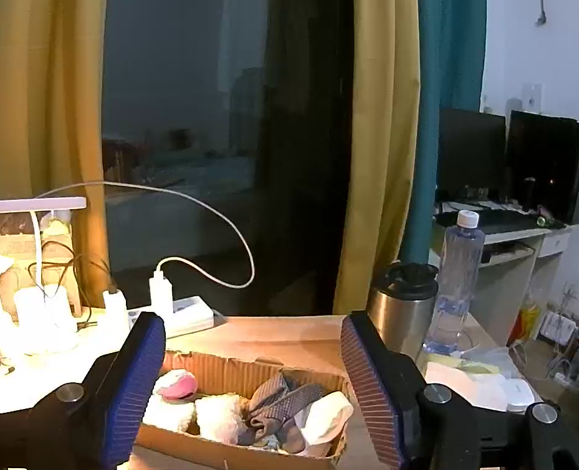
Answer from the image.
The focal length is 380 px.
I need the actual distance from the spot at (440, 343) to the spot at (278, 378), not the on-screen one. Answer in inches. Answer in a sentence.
A straight line from the spot at (440, 343) to the spot at (278, 378) would be 11.6 inches long.
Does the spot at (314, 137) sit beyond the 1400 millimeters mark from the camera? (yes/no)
No.
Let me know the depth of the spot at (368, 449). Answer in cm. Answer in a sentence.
The distance from the camera to the spot at (368, 449) is 40.1 centimeters.
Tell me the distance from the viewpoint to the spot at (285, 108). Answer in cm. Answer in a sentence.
From the viewpoint of this photo, the spot at (285, 108) is 106.3 centimeters away.
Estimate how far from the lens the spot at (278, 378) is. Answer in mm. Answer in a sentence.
In camera coordinates, the spot at (278, 378) has a depth of 427 millimeters.
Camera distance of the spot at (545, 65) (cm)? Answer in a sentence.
The distance between the lens and the spot at (545, 65) is 153.9 centimeters.
